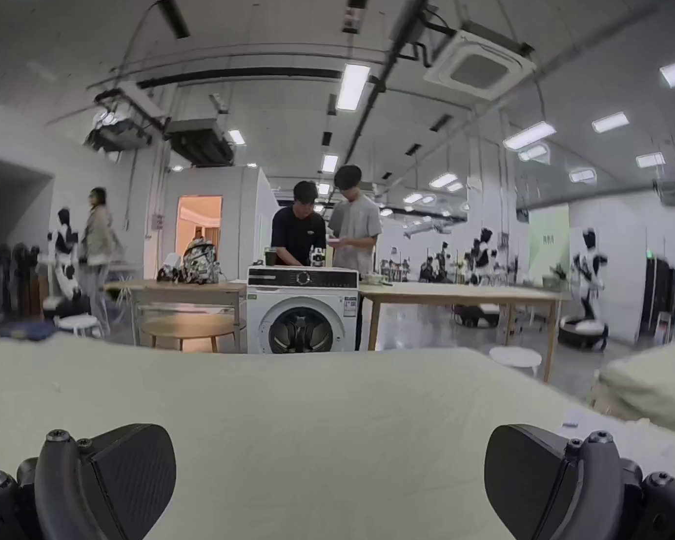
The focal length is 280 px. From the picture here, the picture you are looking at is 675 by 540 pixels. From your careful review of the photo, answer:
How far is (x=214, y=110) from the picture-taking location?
669.1cm

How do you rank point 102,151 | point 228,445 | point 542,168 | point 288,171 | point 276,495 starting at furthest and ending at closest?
point 288,171, point 542,168, point 102,151, point 228,445, point 276,495

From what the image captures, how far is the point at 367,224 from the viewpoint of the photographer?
7.676 feet

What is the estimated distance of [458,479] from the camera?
0.32 m

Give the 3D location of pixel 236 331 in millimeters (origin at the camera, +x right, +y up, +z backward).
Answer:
(-637, -383, -1640)

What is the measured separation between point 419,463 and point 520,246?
23.782ft

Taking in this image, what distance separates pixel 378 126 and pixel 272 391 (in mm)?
8826

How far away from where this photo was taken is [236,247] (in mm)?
6194

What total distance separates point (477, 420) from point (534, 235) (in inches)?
209.78

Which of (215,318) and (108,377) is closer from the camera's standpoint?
(108,377)

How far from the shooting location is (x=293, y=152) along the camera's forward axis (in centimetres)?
873.7

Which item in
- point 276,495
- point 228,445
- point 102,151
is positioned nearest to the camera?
point 276,495

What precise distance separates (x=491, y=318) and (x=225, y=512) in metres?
4.39

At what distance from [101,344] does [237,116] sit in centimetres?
811.6

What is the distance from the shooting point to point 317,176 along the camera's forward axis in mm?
9321

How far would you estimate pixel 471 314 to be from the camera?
386.9 centimetres

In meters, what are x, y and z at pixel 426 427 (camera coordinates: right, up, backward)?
(0.181, -0.312, -0.478)

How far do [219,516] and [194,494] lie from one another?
56 mm

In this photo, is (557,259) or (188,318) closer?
(188,318)

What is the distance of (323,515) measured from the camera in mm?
263

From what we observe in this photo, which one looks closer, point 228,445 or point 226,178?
point 228,445

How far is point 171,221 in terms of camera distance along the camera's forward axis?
589.0cm

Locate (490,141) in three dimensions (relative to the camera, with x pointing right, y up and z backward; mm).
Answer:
(3940, 3381, -6043)
